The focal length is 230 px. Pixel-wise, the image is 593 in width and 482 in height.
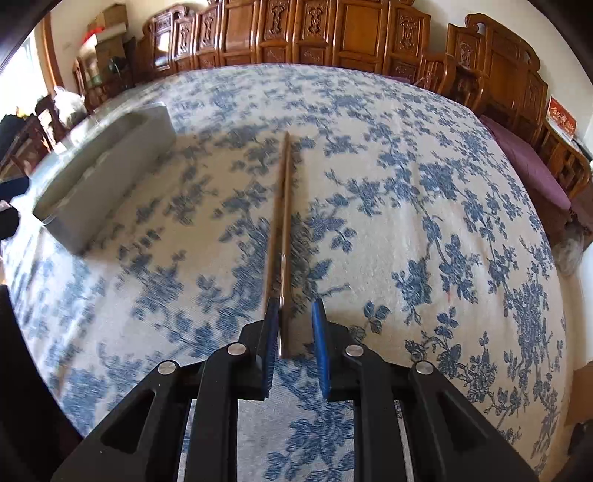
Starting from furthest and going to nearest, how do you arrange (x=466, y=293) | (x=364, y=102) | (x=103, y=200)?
(x=364, y=102) > (x=103, y=200) > (x=466, y=293)

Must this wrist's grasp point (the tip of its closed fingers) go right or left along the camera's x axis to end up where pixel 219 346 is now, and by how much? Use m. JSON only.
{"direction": "left", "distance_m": 0.044}

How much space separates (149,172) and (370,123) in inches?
11.25

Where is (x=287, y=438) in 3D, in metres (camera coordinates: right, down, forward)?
(-0.004, 0.098, 0.090)

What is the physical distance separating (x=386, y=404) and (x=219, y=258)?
0.433 feet

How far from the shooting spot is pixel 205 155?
0.222 metres

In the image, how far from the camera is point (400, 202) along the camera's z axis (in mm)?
178

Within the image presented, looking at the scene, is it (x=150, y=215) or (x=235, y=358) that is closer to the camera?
(x=235, y=358)

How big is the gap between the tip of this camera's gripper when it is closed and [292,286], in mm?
18

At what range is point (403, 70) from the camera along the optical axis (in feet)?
2.558

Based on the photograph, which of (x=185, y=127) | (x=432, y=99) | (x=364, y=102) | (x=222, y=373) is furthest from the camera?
(x=432, y=99)

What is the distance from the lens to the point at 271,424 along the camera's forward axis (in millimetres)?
94

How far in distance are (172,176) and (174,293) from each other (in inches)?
5.29

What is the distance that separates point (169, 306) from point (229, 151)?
17.1 cm

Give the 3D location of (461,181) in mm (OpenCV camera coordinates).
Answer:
(190, -78, 201)

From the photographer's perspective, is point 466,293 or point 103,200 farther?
point 103,200

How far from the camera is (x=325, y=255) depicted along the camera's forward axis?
0.494 feet

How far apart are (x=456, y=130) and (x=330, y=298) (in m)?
0.388

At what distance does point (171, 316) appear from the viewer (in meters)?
0.127

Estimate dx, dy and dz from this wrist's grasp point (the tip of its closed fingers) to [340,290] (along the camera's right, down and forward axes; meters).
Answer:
(0.026, -0.012, 0.007)

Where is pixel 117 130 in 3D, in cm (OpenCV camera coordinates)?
(-27.0, -18.2, 23.1)

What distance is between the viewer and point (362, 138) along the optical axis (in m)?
0.236

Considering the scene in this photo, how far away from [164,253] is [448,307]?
208 mm

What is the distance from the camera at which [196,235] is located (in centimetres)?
16.1

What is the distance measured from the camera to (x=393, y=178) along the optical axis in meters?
0.196

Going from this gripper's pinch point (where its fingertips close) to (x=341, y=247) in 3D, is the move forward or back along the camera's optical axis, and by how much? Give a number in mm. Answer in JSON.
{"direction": "forward", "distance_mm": 25}

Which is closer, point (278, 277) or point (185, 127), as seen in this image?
point (278, 277)
